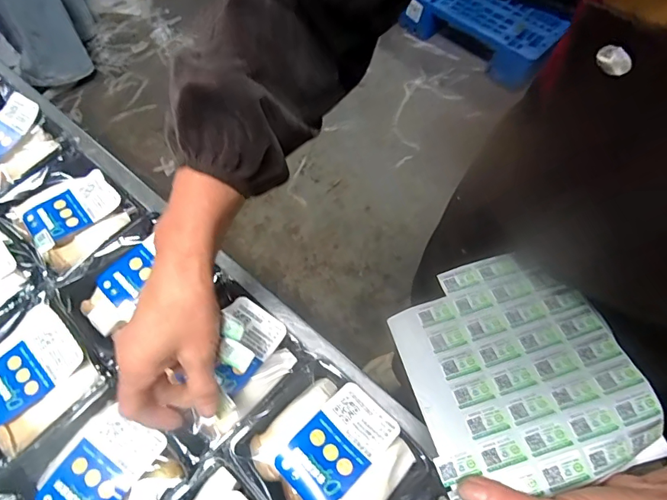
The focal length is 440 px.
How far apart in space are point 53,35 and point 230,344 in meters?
1.729

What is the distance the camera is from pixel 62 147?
1.676 feet

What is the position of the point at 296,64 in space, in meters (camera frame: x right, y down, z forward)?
(-0.026, -0.122, 0.307)

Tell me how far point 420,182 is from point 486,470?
126.2cm

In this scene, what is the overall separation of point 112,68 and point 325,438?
72.65 inches

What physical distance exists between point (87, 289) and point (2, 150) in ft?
0.780

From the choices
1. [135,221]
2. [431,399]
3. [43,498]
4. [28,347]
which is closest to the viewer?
[431,399]

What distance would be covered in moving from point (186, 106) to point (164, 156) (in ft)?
4.303

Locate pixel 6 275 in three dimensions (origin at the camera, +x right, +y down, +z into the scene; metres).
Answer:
(-0.326, 0.026, 0.421)

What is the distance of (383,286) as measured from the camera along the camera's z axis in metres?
1.344

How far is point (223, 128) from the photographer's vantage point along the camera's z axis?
0.292 meters

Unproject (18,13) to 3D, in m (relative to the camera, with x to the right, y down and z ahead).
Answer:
(-1.015, -0.754, 1.431)

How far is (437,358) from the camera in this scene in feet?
1.009

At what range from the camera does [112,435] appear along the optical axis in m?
0.352

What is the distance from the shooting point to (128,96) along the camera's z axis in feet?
5.599

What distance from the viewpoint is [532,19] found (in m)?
1.596

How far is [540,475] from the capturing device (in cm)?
26.1

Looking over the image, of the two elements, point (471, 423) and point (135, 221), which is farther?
point (135, 221)

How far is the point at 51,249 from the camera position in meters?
0.450

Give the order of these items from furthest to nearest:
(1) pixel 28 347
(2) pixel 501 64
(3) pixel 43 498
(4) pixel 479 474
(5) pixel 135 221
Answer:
(2) pixel 501 64 → (5) pixel 135 221 → (1) pixel 28 347 → (3) pixel 43 498 → (4) pixel 479 474

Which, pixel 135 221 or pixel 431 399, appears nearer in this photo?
pixel 431 399

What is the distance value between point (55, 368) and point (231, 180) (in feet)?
0.873
